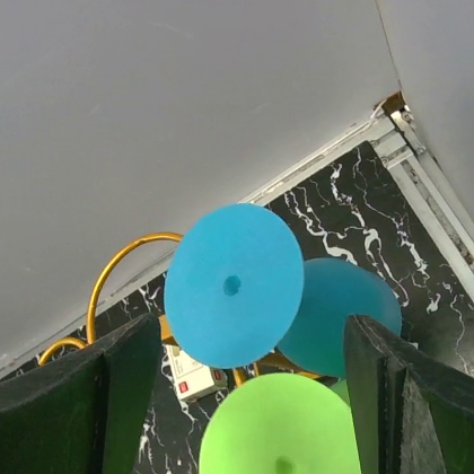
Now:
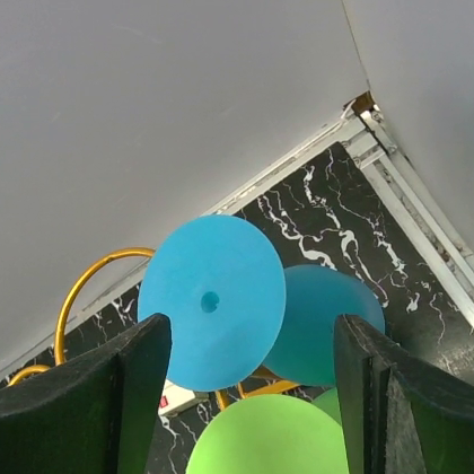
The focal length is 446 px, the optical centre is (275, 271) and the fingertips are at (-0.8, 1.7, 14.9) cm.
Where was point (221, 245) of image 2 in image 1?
[246, 233]
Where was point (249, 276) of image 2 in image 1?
[270, 263]
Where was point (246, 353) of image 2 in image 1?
[262, 336]
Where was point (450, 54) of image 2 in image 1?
out of view
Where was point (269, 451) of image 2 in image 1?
[278, 425]
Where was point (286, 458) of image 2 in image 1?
[295, 433]
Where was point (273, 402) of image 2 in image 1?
[285, 380]
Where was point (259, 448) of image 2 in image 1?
[269, 422]
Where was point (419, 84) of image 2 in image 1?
[449, 86]
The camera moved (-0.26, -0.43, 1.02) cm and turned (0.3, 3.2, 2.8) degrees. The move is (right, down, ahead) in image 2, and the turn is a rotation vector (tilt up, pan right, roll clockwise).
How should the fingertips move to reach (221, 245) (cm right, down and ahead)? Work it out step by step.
In image 1: (246, 233)
Lens distortion: small
With the camera's turn undone = (246, 233) rotated by (-0.3, -3.2, -2.8) degrees = (219, 237)
Shift in y = 237 − 245 = -8 px, too small to triangulate
Estimated depth ≈ 19.0 cm
Right of the camera = (x − centre x) × depth ÷ focal length = (221 − 275) × 19.0 ÷ 446 = -2.3 cm
Down from the camera = (y − centre y) × depth ÷ focal length = (245 − 271) × 19.0 ÷ 446 = -1.1 cm
From the fingertips = (right, down, depth) − fingertips = (-2.3, -1.1, 19.0) − (-0.8, 1.7, 14.9) = (-1.5, -2.8, 4.1) cm
Between the fingers? no
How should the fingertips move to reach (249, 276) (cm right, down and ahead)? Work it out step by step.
In image 1: (270, 263)
Lens distortion: small
With the camera's turn undone = (270, 263) rotated by (-0.3, -3.2, -2.8) degrees = (245, 266)
Shift in y = 266 − 276 = -10 px
Pixels from centre = 266 − 271 = -5 px
Depth = (focal length × move down − pixels from centre × move ahead) ÷ shift = (446 × (-0.43) − (-5) × 1.02) ÷ (-10) = (-191.78 − (-5.1)) ÷ (-10) = -186.68 ÷ (-10) = 18.7 cm
Right of the camera = (x − centre x) × depth ÷ focal length = (249 − 275) × 18.7 ÷ 446 = -1.1 cm
Down from the camera = (y − centre y) × depth ÷ focal length = (276 − 271) × 18.7 ÷ 446 = 0.2 cm
From the fingertips = (right, down, depth) − fingertips = (-1.1, 0.2, 18.7) − (-0.8, 1.7, 14.9) = (-0.3, -1.5, 3.8) cm
Between the fingers? no
